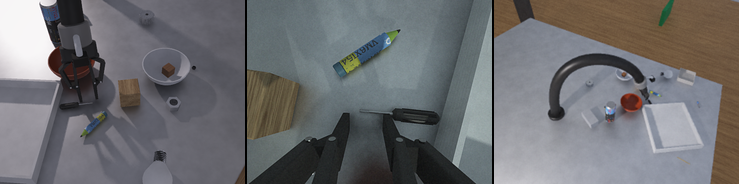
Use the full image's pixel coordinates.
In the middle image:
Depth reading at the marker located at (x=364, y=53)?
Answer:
approx. 14.0 cm
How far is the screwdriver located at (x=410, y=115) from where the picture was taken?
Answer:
approx. 13.6 cm
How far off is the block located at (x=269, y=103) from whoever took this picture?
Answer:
approx. 10.7 cm
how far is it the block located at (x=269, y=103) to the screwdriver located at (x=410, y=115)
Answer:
approx. 12.4 cm
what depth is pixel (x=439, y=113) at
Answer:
approx. 15.0 cm
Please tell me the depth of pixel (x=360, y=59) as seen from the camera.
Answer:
approx. 14.1 cm
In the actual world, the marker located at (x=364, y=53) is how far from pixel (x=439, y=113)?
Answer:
approx. 10.5 cm
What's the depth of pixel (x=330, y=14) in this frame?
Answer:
approx. 16.0 cm
